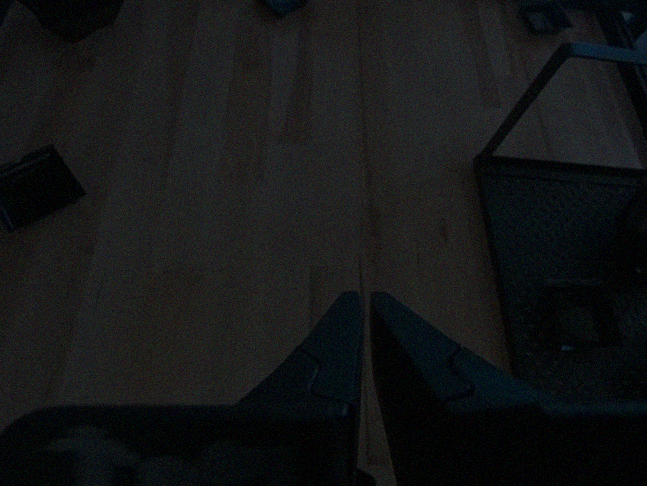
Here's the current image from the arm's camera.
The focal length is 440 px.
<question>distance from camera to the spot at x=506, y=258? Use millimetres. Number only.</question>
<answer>409</answer>
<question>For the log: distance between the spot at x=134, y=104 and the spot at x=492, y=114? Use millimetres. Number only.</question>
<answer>382</answer>
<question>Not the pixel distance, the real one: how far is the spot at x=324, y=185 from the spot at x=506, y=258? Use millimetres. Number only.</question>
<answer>185</answer>
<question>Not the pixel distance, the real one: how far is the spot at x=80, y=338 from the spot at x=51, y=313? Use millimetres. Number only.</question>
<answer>30</answer>
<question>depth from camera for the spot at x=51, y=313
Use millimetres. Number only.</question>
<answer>335</answer>
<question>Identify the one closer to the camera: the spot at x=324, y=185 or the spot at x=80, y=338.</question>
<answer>spot at x=80, y=338</answer>
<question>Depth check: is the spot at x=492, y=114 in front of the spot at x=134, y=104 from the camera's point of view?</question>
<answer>No.</answer>
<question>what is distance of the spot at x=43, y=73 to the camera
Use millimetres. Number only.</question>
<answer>429</answer>
